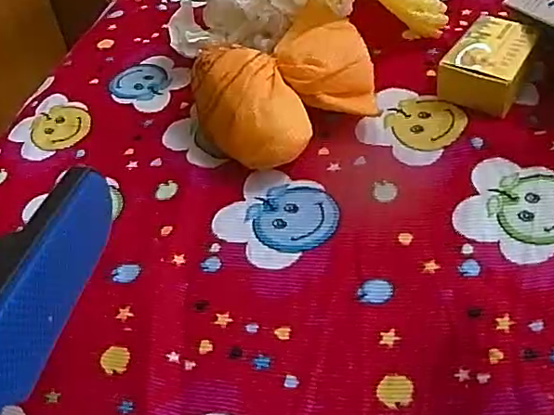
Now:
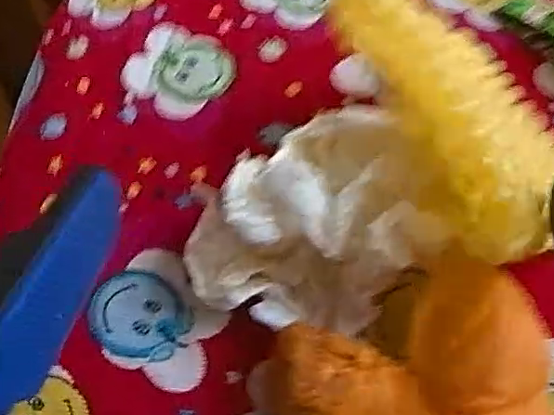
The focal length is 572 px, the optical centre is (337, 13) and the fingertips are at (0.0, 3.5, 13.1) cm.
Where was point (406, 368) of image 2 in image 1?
[269, 54]
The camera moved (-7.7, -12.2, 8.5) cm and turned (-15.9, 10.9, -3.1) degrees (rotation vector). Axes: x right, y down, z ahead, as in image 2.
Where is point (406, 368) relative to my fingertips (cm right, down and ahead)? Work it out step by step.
Same point in image 1: (269, 54)
Lens distortion: too large to triangulate
Depth ≈ 10.8 cm
Right of the camera ≈ 1.5 cm
Down from the camera ≈ 7.9 cm
Offset = (right, down, depth) - fingertips = (1.5, 7.9, 10.8) - (0.0, 3.5, 13.1) = (1.5, 4.4, -2.3) cm
Between the fingers? no
